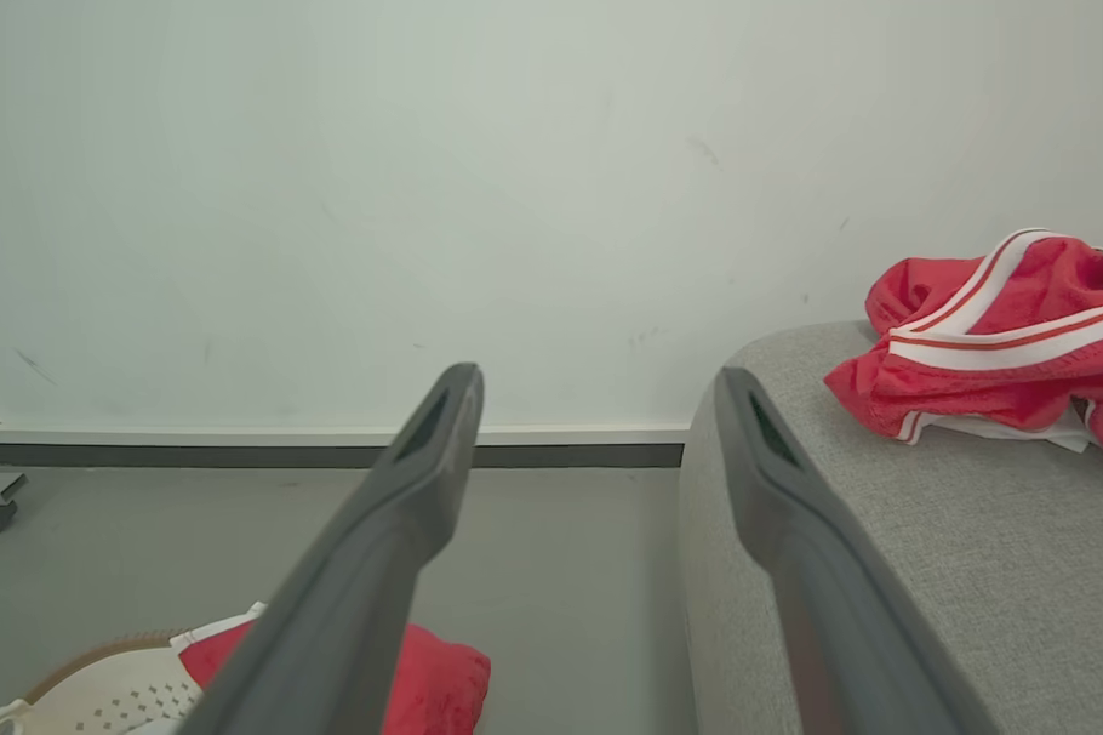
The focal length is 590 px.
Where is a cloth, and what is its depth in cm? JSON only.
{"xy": [1051, 342], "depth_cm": 26.1}
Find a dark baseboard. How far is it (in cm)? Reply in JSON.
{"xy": [539, 457], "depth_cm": 83.7}
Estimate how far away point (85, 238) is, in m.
0.70
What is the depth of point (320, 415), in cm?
81.2
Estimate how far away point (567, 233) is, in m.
0.68
